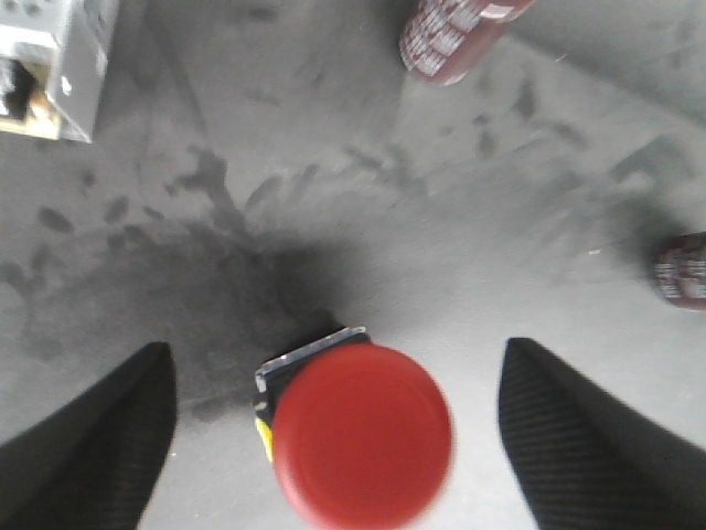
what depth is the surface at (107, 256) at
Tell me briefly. 18.5 cm from the camera.
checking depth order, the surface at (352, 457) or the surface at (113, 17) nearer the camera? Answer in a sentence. The closer one is the surface at (352, 457).
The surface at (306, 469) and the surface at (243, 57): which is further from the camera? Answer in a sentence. The surface at (243, 57) is more distant.
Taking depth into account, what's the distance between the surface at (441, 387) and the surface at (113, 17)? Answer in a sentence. That's roughly 17.5 cm.
